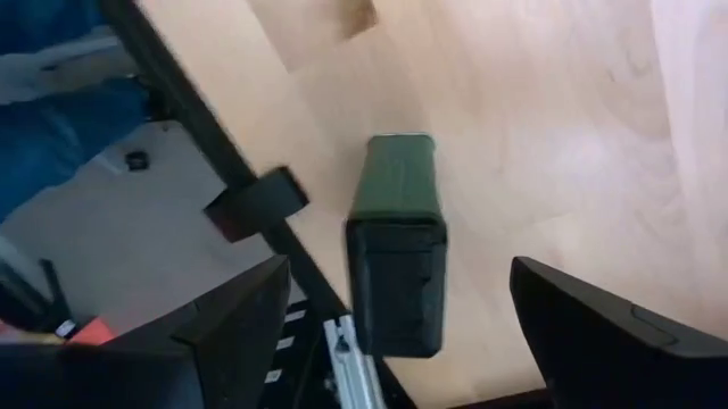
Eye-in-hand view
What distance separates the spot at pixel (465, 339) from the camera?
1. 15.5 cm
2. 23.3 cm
2
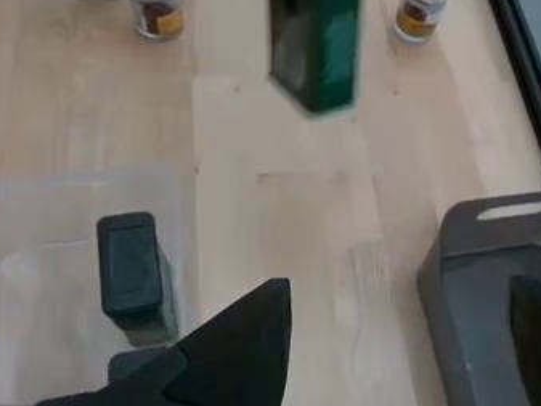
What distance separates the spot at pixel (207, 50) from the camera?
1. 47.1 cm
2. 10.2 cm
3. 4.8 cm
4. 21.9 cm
1
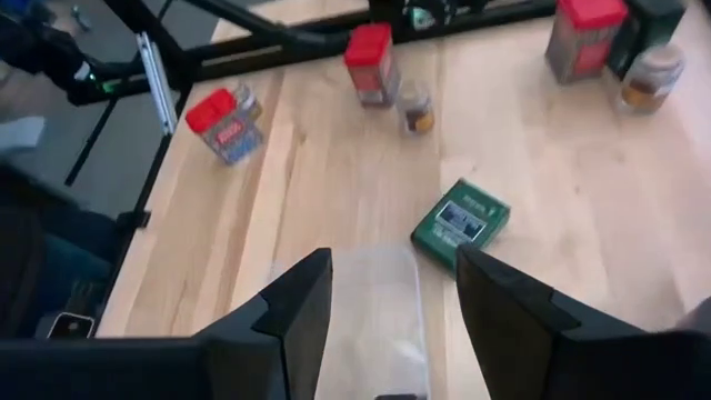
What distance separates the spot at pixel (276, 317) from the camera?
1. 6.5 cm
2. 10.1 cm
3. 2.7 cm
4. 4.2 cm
1
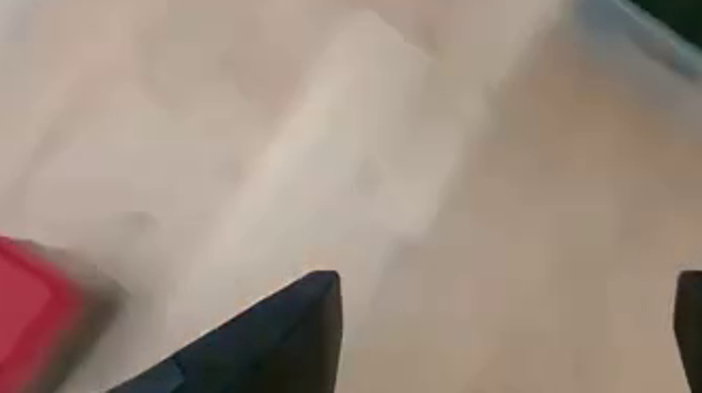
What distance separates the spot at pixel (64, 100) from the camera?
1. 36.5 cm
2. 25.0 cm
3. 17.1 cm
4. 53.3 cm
1
